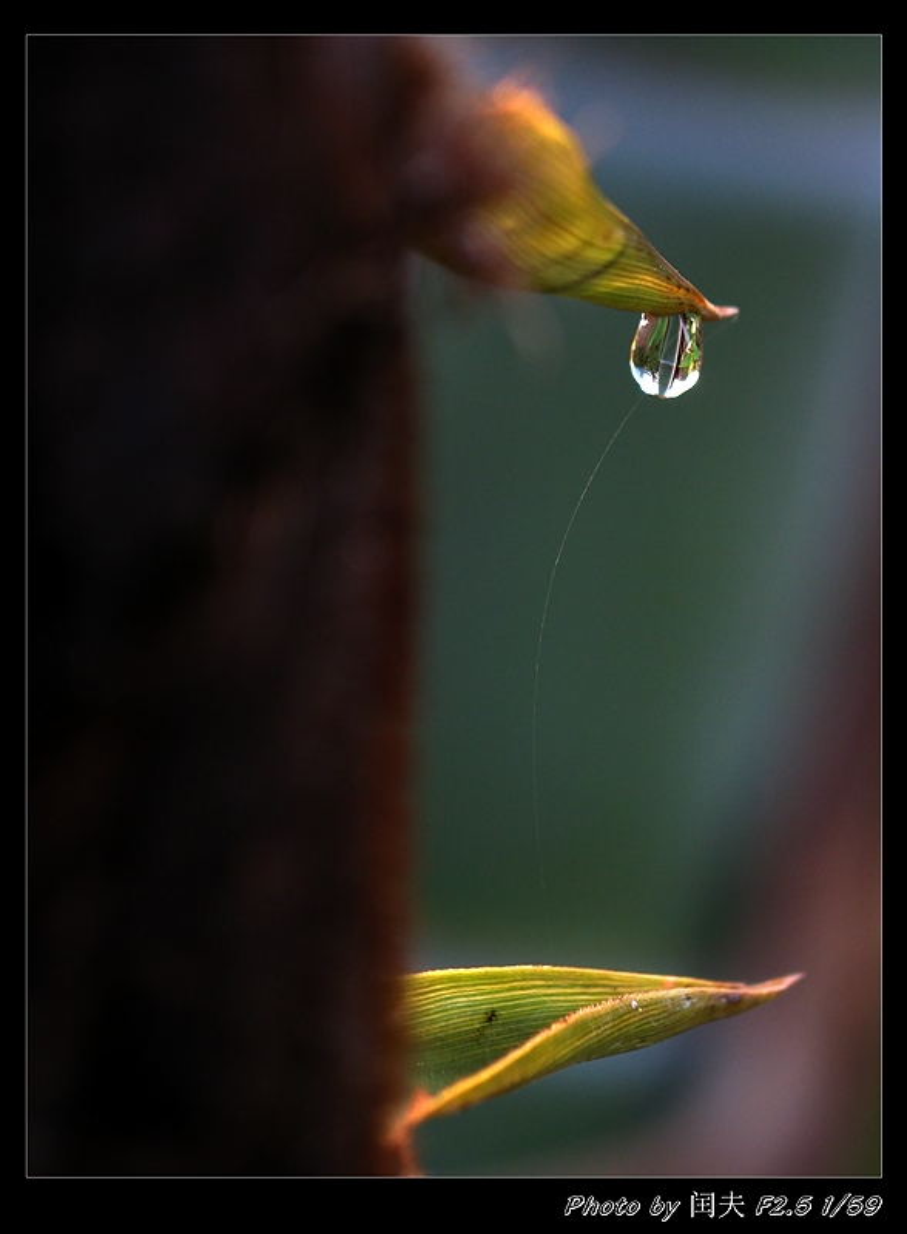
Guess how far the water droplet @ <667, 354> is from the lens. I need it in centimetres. approx. 7.5 cm
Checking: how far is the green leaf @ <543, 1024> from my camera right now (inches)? approx. 2.5 in
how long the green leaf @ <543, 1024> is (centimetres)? approx. 2.0 cm
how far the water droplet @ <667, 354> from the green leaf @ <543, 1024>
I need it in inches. approx. 1.6 in
